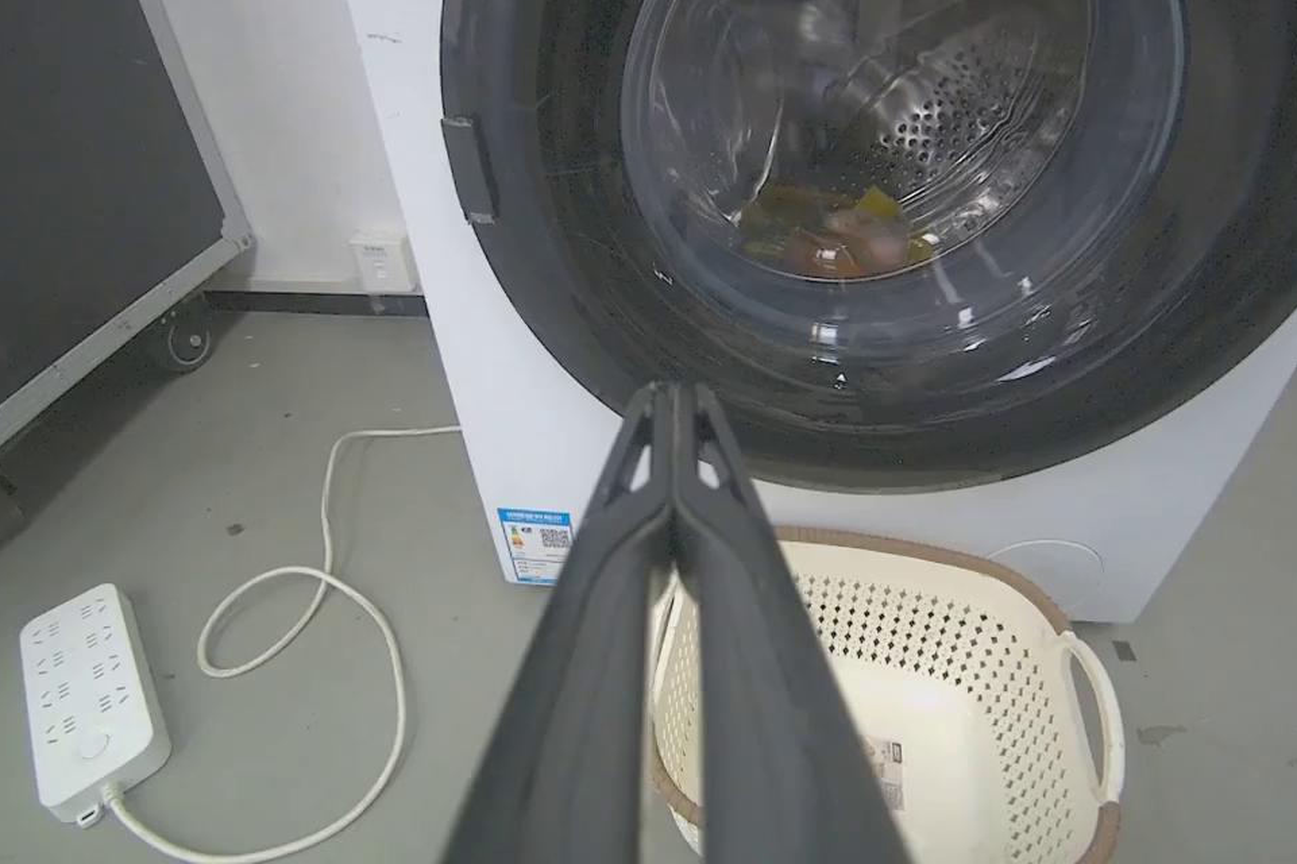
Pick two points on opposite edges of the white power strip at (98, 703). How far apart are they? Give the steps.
Real span: about 11.3 cm
Opposite edges: (28, 724), (153, 688)
Span in the image = sqrt((153 - 28)^2 + (724 - 688)^2) = 130 px
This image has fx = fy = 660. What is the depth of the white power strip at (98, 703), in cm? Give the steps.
Distance from the camera = focal length * real span / span in the image = 660 * 11.3 / 130 = 57.4 cm
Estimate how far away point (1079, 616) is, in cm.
61.3
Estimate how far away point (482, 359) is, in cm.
50.8
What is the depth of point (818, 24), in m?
0.384
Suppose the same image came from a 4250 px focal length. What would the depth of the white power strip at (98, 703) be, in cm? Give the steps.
Distance from the camera = focal length * real span / span in the image = 4250 * 11.3 / 130 = 369.4 cm
